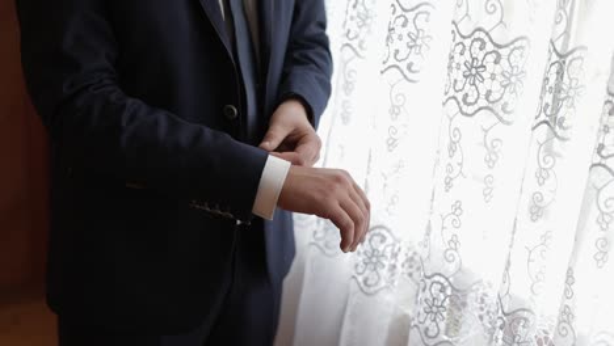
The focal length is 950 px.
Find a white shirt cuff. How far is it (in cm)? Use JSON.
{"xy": [270, 186], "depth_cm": 128.5}
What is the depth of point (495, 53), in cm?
148.8
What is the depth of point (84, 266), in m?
1.434
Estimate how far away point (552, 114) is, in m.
1.418
